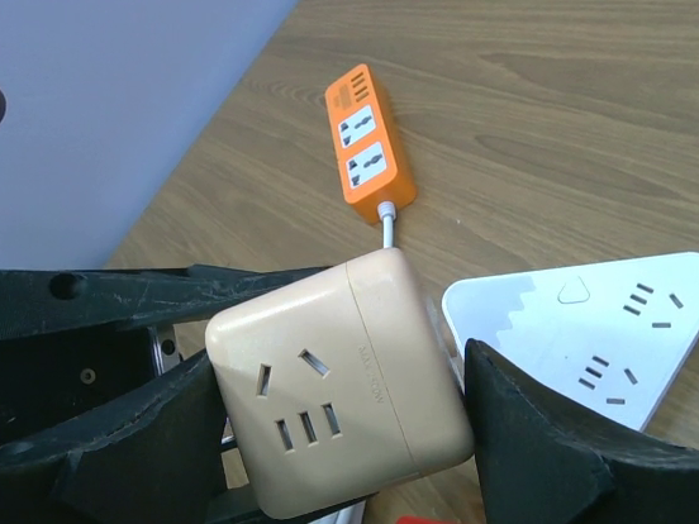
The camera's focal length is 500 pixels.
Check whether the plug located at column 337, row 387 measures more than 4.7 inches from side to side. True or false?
false

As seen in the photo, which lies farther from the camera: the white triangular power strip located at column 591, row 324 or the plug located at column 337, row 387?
white triangular power strip

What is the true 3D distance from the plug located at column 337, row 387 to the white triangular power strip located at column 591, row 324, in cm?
17

